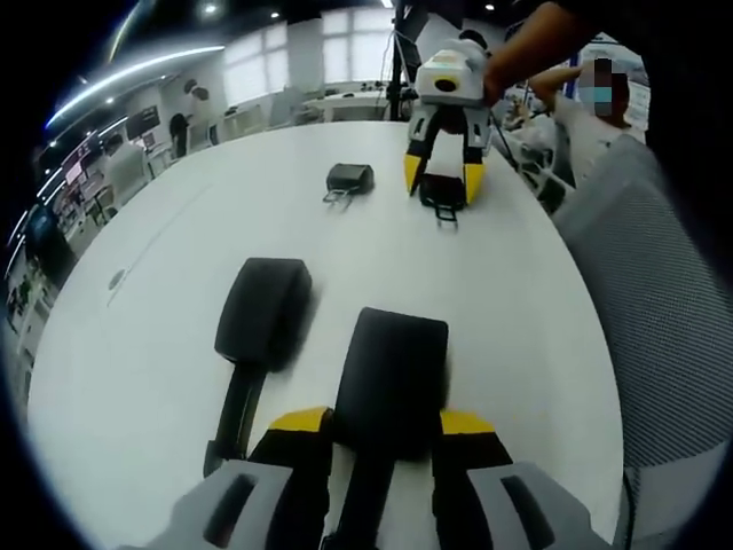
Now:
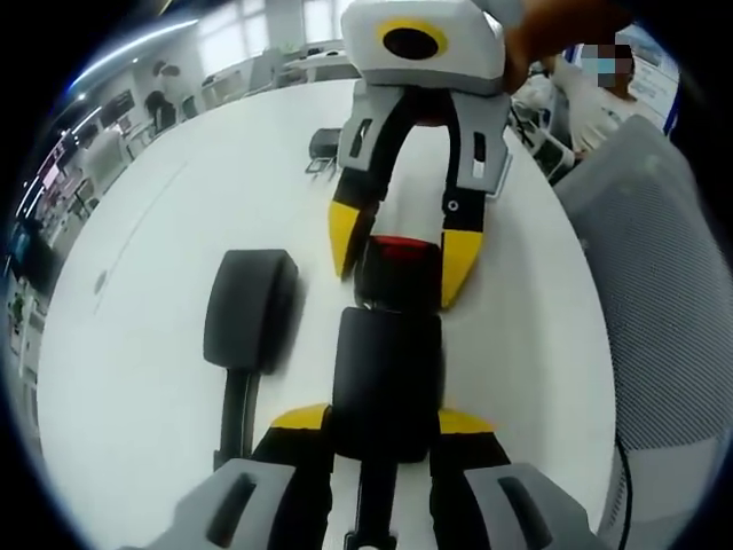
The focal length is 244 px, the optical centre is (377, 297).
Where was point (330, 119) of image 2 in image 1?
[346, 156]
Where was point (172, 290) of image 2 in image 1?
[188, 293]
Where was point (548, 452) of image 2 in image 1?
[556, 460]
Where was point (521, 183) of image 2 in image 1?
[522, 214]
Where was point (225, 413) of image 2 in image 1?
[226, 405]
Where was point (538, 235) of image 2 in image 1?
[538, 258]
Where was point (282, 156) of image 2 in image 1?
[301, 186]
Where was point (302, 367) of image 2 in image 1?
[309, 368]
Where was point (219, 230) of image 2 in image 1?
[238, 245]
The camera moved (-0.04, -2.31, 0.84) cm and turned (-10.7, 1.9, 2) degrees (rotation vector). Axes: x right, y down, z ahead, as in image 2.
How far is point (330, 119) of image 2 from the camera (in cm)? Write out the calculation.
Same point in image 1: (346, 156)
Lens distortion: too large to triangulate
Depth: about 30.8 cm
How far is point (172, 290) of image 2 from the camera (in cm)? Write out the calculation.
Same point in image 1: (188, 293)
Lens distortion: too large to triangulate
Depth: about 15.8 cm
